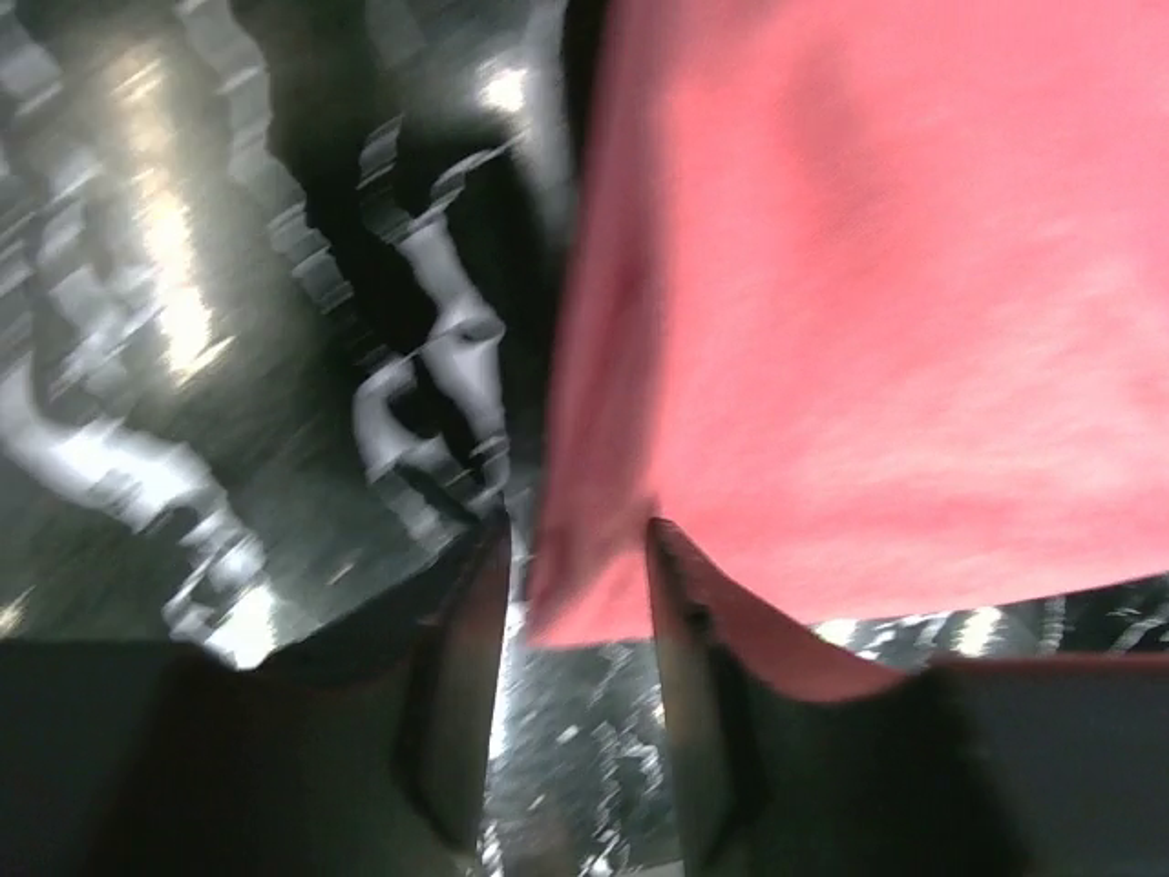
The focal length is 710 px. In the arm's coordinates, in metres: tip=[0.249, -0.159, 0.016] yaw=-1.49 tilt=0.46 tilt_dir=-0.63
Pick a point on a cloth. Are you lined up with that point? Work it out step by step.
Cloth: at (866, 311)
Going straight down, the gripper lands at: (573, 529)
Offset right in the image ≈ 0.060 m
Offset up in the image ≈ 0.045 m
Image right, in the arm's axes = (cos(yaw), sin(yaw)) = (cos(-1.49), sin(-1.49)) = (0.081, -0.997)
Image up, in the arm's axes = (-sin(yaw), cos(yaw)) = (0.997, 0.081)
Move = offset right · image right + offset up · image up = 0.060 · (0.081, -0.997) + 0.045 · (0.997, 0.081) = (0.050, -0.056) m
Target = tip + move = (0.249, -0.159) + (0.050, -0.056) = (0.299, -0.215) m
Distance to move = √(0.050² + (-0.056)²) = 0.075 m
Lined up (within 0.02 m)? 0.075 ≥ 0.02, so no
